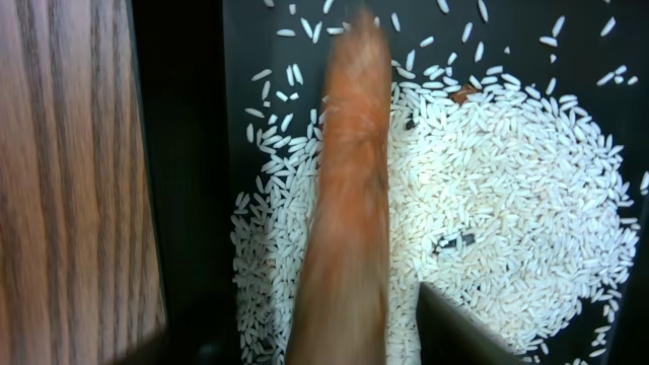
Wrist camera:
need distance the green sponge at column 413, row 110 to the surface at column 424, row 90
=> I don't see a green sponge.
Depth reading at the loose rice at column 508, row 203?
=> Depth: 13.3cm.
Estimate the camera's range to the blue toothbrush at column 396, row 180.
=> I don't see a blue toothbrush.
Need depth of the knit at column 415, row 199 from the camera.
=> I can't tell, because I don't see any knit.
